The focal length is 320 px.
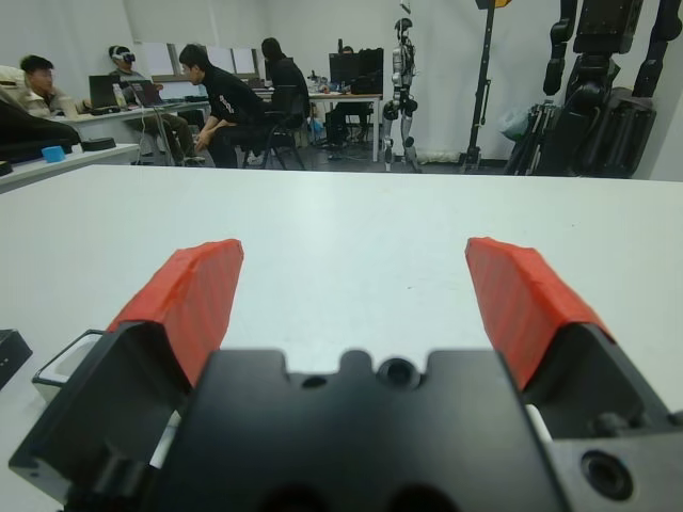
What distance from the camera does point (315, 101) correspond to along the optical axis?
297.8 centimetres

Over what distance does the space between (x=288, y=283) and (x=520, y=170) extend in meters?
2.579

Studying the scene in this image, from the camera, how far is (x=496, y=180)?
603mm

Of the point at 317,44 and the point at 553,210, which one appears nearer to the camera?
the point at 553,210

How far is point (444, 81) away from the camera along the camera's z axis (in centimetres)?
271.4

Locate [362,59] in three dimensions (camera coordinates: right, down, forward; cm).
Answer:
(9.3, -194.3, 283.9)

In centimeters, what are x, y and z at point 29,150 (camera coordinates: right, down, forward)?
(-90.0, -35.0, 86.0)

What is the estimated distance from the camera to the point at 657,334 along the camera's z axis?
0.770 feet

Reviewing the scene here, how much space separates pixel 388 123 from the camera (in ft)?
8.631

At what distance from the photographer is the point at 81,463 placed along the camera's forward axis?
0.177 feet

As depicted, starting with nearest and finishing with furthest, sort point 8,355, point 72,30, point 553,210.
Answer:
point 8,355 < point 553,210 < point 72,30

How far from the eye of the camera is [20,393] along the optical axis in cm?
20.5

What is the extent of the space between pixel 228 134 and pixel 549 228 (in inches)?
93.25

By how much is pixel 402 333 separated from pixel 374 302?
45 millimetres

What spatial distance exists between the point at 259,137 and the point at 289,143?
265 millimetres

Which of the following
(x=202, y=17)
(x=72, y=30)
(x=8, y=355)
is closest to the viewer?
(x=8, y=355)

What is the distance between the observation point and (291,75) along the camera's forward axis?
2439mm

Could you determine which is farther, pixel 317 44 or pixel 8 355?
pixel 317 44

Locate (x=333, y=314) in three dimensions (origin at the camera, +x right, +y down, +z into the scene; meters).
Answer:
(-0.016, 0.032, 0.269)

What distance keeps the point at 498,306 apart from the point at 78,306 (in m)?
0.354

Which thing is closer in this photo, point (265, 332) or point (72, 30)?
point (265, 332)

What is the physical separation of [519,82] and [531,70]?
4.46 inches

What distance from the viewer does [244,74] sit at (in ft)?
11.091
